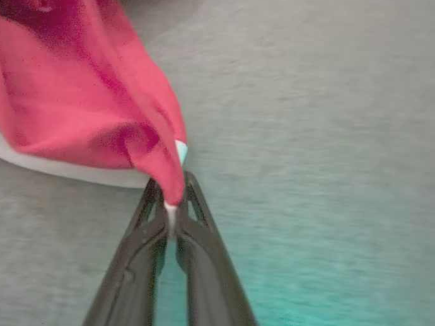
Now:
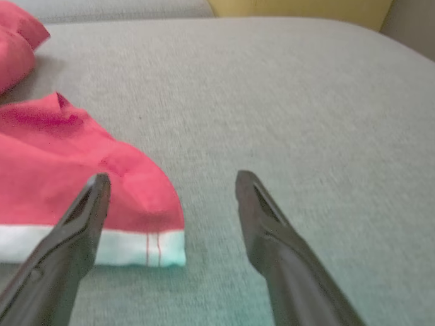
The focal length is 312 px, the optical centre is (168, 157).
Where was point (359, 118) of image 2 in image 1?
out of view
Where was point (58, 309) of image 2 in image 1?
on the gripper
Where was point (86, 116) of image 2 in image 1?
moved
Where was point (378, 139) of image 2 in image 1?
out of view
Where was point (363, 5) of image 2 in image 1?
out of view
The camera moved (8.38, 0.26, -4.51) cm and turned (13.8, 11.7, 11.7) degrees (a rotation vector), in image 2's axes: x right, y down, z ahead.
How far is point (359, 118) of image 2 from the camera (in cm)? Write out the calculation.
In image 1: out of view, so can't triangulate
Depth ≈ 22.7 cm
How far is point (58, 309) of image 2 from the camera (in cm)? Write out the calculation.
In image 1: it moves with the camera, so can't triangulate
Depth ≈ 6.9 cm
